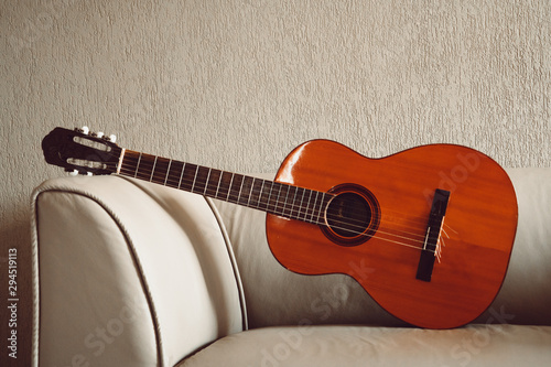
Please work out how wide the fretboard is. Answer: 6.0 cm.
